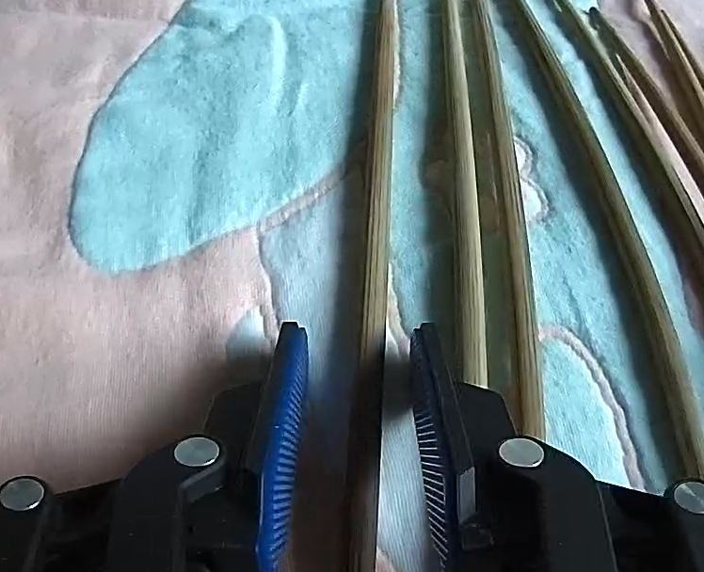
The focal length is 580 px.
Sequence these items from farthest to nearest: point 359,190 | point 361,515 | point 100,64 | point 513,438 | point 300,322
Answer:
point 100,64 → point 359,190 → point 300,322 → point 361,515 → point 513,438

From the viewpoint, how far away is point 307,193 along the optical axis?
15.8cm

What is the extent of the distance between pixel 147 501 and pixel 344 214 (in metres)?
0.10

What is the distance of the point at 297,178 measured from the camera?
16.0 centimetres

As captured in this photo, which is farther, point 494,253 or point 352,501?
point 494,253

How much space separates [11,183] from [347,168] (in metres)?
0.10

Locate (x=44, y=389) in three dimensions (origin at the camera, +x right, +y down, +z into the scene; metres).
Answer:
(-0.072, 0.027, 0.123)

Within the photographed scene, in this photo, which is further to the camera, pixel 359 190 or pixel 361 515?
pixel 359 190

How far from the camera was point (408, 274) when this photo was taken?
0.15m

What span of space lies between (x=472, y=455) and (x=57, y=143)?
15.2 cm

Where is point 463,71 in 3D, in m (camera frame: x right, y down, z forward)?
(0.037, -0.071, 0.181)

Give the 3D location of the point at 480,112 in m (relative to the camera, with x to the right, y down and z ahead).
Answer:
(0.041, -0.055, 0.176)

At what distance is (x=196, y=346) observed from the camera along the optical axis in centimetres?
13.2

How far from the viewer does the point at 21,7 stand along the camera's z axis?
200mm

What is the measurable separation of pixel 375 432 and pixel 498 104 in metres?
0.11

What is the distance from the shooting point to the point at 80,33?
0.625ft

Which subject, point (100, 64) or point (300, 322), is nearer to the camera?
point (300, 322)

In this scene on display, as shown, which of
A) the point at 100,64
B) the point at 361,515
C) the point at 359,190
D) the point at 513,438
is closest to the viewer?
the point at 513,438

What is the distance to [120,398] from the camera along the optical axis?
0.406 ft

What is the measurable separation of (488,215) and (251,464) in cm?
10.5

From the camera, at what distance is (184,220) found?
15.0 cm

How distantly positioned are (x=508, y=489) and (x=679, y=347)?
8.6 cm

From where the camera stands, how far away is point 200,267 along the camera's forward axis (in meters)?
0.14
